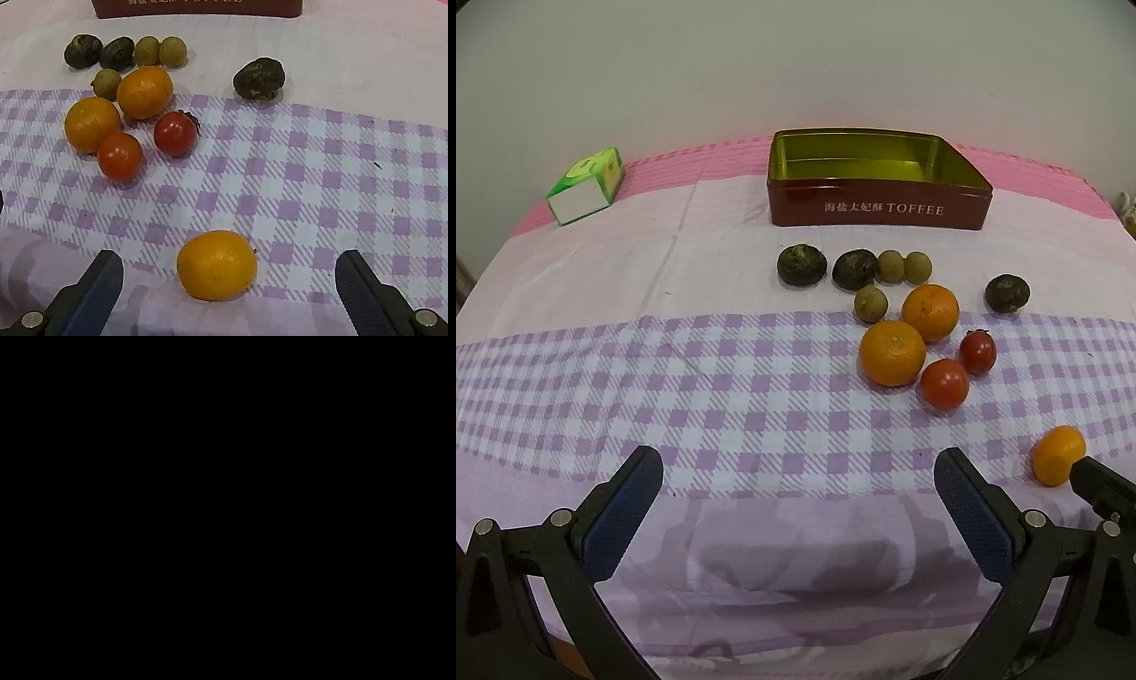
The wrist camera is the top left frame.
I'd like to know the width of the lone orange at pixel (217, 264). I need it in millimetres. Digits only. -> 42
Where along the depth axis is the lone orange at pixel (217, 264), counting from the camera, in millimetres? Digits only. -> 152
